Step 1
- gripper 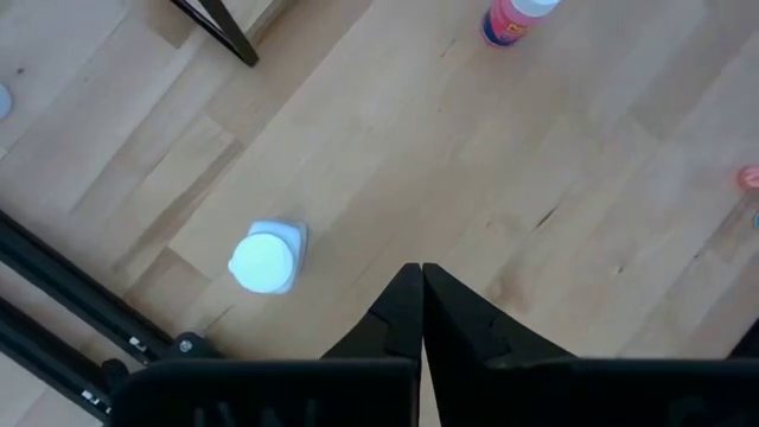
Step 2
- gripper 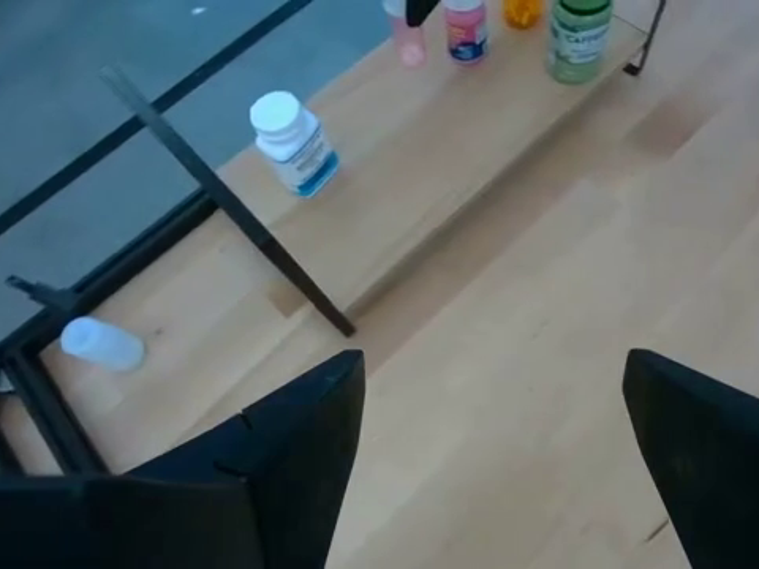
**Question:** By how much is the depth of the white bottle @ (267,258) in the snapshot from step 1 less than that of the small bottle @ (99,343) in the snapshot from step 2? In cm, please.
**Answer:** 16.8 centimeters

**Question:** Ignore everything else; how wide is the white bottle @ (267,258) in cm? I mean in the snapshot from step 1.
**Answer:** roughly 4.3 centimeters

